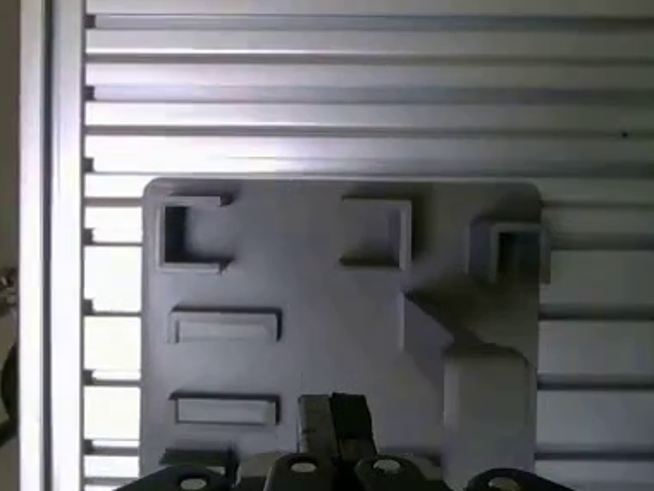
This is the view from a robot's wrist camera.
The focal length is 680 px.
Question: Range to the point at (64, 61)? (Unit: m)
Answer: I'd estimate 0.362 meters.

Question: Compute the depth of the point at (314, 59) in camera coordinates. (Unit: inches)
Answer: Roughly 14.6 inches from the viewpoint.

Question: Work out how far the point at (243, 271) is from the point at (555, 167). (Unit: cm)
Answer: About 18.0 centimeters, straight-line.

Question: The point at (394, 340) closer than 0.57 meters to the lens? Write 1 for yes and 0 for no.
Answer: 1

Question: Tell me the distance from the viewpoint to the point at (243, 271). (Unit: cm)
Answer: Looks like 36.7 centimeters.

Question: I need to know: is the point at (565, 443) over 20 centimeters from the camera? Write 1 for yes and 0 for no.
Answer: 1

